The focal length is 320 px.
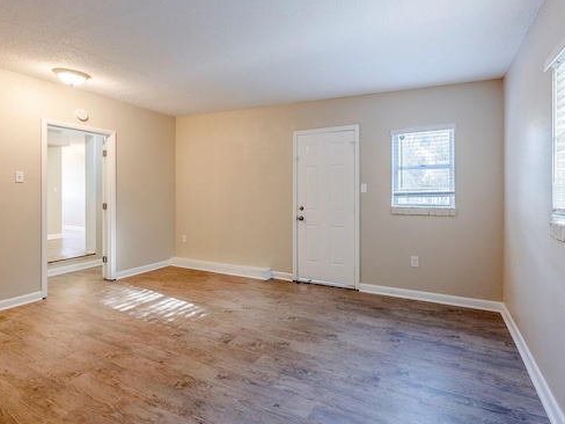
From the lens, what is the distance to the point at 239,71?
11.1 feet

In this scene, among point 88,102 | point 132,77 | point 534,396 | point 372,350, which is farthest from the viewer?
point 88,102

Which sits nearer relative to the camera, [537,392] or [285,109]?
[537,392]

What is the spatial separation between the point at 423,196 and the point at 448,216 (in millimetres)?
357

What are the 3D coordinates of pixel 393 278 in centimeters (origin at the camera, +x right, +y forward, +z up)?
(137, 403, -82)

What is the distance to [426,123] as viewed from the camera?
375 cm

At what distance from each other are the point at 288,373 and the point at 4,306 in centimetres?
325

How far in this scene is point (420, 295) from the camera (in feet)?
12.7

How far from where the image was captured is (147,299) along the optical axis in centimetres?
391

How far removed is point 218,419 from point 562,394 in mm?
1846

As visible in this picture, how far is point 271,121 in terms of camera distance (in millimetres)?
4753

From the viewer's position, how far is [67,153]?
8932 mm

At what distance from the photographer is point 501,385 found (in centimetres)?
214

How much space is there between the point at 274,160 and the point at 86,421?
3.61m

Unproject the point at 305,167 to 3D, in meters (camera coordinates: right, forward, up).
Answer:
(0.32, 4.54, 0.64)

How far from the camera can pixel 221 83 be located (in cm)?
380

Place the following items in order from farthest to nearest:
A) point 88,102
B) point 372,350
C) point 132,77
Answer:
point 88,102, point 132,77, point 372,350

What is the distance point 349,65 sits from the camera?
317 cm

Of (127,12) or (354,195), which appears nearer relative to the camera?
(127,12)

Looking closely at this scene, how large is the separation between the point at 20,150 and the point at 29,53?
114 centimetres

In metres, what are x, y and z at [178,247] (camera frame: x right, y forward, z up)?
(-1.81, 5.74, -0.61)

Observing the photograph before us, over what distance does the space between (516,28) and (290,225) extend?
3283 mm

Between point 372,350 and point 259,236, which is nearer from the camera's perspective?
point 372,350
